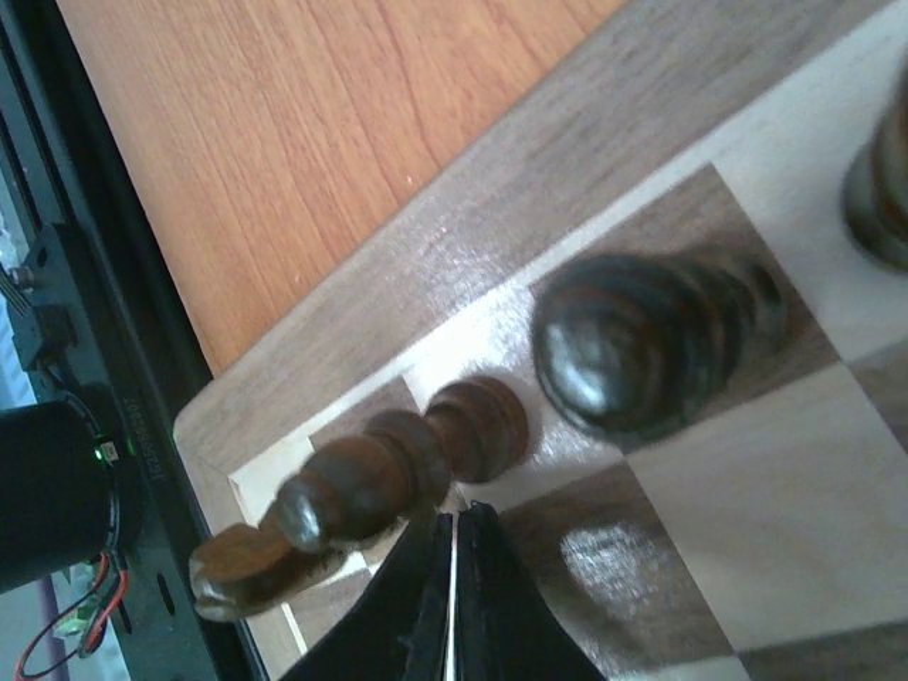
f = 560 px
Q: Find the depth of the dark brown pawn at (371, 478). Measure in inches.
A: 2.5 in.
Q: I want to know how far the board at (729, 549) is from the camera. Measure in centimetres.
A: 7.5 cm.
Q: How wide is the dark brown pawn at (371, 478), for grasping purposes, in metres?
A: 0.013 m.
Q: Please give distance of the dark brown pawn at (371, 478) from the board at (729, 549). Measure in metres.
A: 0.050 m.
